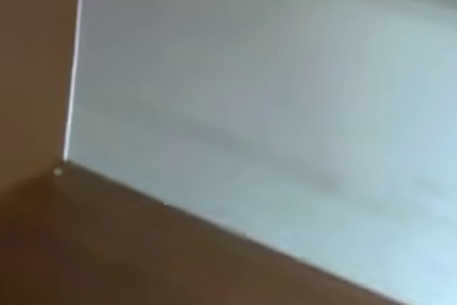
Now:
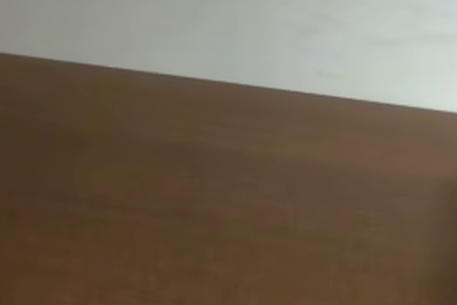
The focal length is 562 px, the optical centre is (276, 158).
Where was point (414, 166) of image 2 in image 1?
out of view
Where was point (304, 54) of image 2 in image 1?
[373, 258]
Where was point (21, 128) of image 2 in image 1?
[139, 281]
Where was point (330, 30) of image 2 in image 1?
[399, 247]
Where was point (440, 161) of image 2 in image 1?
out of view
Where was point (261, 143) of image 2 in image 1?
out of view
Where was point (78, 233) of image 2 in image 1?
out of view
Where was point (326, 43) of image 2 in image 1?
[394, 256]
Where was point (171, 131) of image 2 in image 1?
out of view
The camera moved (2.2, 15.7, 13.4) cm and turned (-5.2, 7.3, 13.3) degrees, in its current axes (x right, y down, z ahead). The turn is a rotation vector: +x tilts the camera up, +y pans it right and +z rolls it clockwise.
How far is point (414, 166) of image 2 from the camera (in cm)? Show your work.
Same point in image 1: out of view, so can't triangulate
Estimated depth ≈ 50.7 cm
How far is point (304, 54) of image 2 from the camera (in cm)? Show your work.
Same point in image 1: (373, 258)
Lens distortion: small
Without the rotation = (373, 258) rotated by (5.2, -7.3, -13.3) degrees = (314, 189)
Disparity in y = 189 - 54 = 135 px
Pixels from centre = 189 - 158 = 31 px
Depth = (focal length * move down - pixels from centre * move ahead) / disparity = (562 * 15.7 - 31 * 13.4) / 135 = (8823.4 - 415.4) / 135 = 8408 / 135 = 62.3 cm
